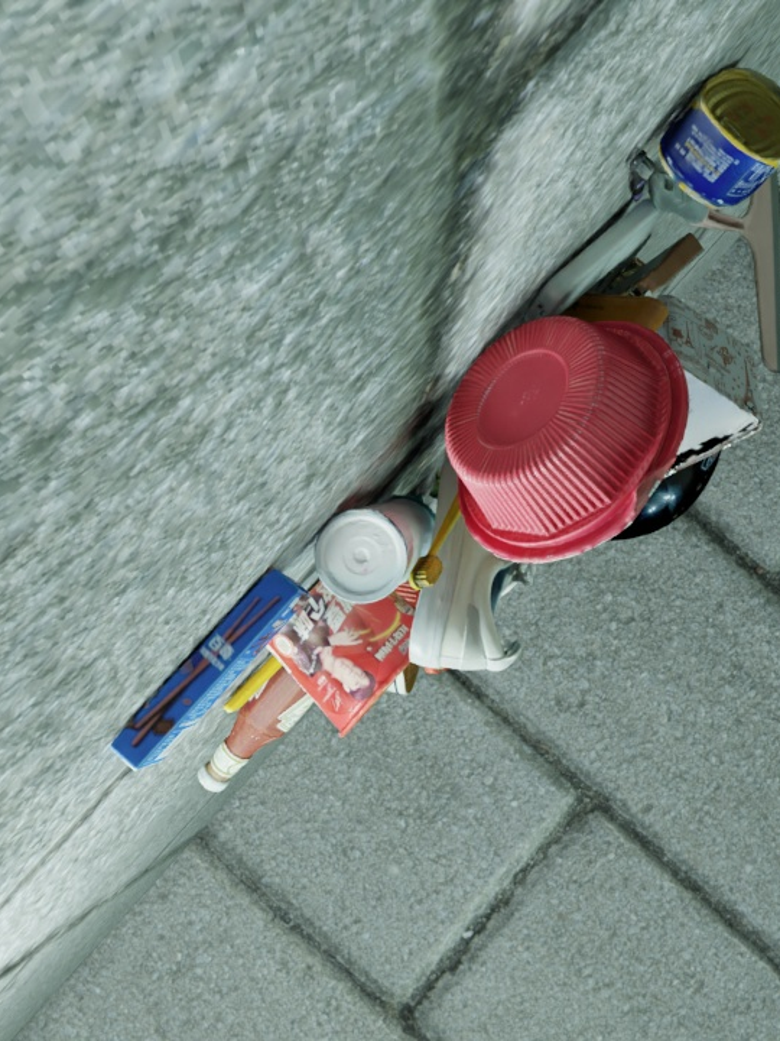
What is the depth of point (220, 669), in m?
0.88
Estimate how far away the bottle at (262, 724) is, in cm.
139.6
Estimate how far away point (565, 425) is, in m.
0.88
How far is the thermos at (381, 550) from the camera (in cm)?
103.5
